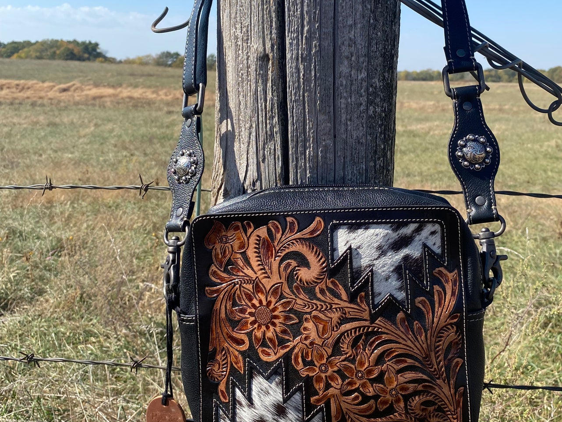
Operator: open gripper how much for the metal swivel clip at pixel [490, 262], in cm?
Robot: about 2.1 cm
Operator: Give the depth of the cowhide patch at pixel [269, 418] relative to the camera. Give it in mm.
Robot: about 561 mm
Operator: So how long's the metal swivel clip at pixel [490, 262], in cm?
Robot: about 6.4 cm
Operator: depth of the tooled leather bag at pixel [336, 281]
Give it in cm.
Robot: about 54.7 cm
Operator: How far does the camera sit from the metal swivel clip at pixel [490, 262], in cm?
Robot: about 56.5 cm
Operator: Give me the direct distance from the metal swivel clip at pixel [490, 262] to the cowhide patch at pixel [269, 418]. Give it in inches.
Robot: about 8.7 in
